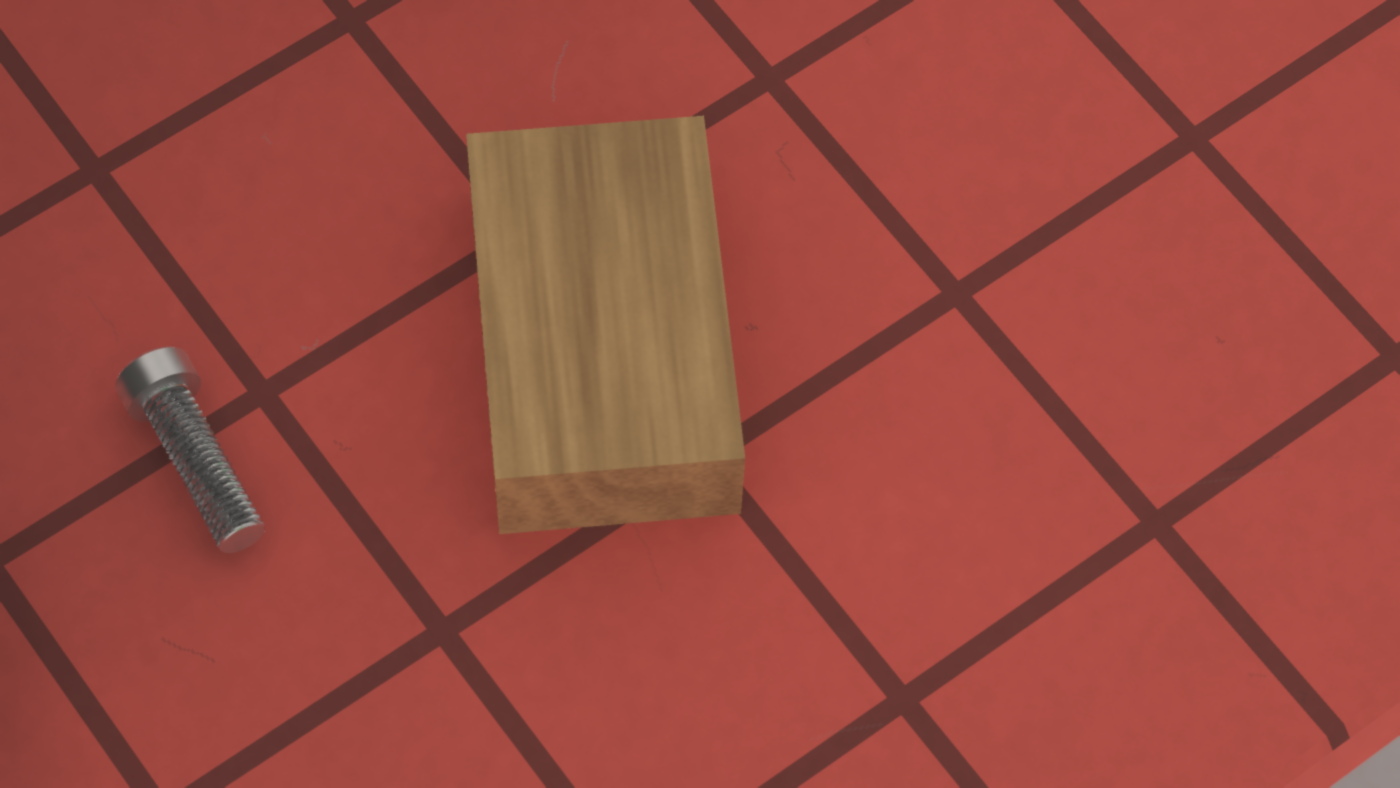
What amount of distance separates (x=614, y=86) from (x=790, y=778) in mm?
125

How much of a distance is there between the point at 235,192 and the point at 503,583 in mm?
83

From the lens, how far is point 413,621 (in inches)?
19.96

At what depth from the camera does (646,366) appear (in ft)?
1.66

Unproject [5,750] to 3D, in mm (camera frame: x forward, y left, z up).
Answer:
(496, 104, -54)

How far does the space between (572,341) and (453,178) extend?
1.95 inches

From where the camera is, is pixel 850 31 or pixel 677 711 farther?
pixel 850 31

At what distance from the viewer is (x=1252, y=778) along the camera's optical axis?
0.50m

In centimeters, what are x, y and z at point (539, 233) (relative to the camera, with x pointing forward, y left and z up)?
(51.5, 2.5, 2.5)

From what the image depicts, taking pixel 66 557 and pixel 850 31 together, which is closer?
pixel 66 557

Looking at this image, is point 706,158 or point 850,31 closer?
point 706,158

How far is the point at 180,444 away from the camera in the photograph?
51.0cm

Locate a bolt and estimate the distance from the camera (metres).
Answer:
[190,442], 0.509 metres

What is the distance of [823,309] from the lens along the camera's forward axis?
0.53 meters

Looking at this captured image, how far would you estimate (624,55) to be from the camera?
55.4 cm

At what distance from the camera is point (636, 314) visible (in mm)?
509

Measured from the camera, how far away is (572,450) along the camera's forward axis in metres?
0.50

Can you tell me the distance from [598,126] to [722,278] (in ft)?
0.11
